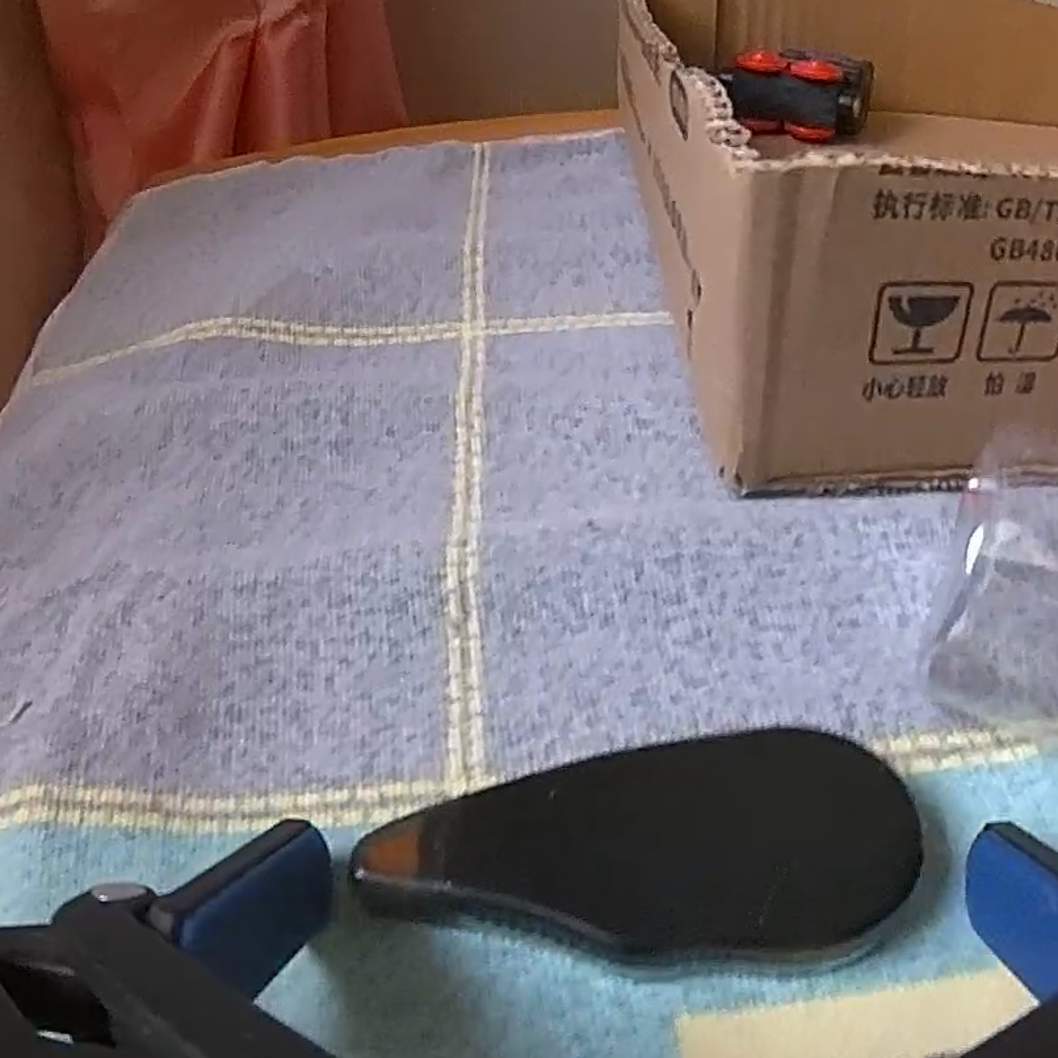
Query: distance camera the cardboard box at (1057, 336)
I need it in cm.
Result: 19.0
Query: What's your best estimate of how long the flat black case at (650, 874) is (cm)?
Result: 8.8
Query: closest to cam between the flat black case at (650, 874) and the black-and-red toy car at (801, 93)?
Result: flat black case
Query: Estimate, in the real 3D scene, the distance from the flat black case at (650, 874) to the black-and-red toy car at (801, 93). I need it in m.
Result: 0.300
